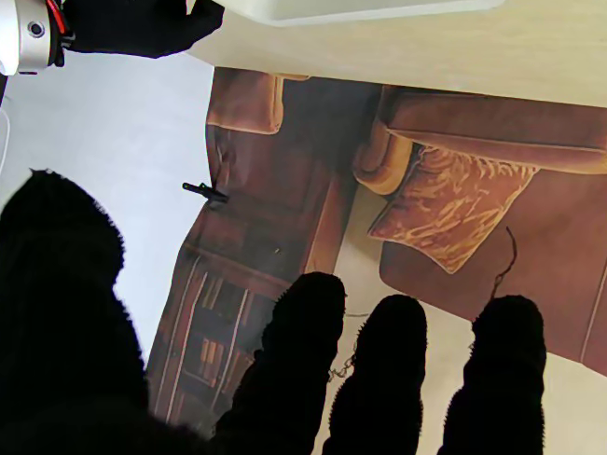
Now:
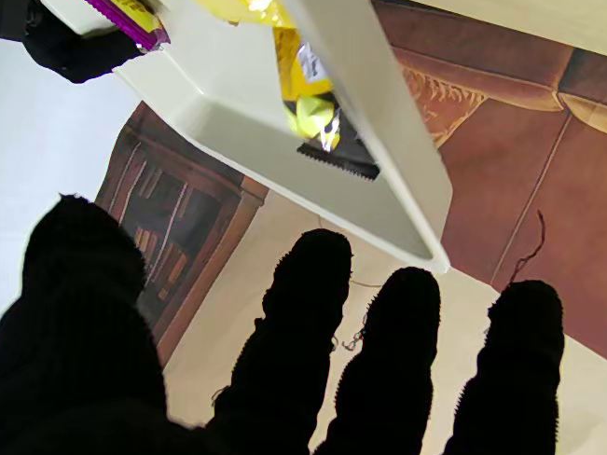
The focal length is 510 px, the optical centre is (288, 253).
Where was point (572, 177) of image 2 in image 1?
out of view
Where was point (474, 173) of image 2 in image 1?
[539, 246]
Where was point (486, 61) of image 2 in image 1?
[530, 134]
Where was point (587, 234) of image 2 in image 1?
out of view
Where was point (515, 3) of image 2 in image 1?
[555, 80]
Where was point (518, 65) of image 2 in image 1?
[565, 134]
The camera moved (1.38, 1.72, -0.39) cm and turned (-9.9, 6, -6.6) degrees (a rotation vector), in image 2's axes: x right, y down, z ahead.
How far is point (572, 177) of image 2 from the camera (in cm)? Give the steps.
Match in image 1: out of view, so can't triangulate
Depth by eye ≈ 71.2 cm
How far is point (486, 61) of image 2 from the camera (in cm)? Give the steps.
Match in image 1: (530, 134)
Lens distortion: small
Without the rotation = (530, 134) rotated by (9.9, -6, 6.6) degrees = (495, 71)
Shift in y = 71 - 61 = 10 px
Pixels from centre = 71 - 253 = -182 px
Depth = (focal length * move down - pixels from centre * move ahead) / shift = (510 * 1.72 - (-182) * (-0.39)) / 10 = (877.2 - 70.98) / 10 = 806.22 / 10 = 80.6 cm
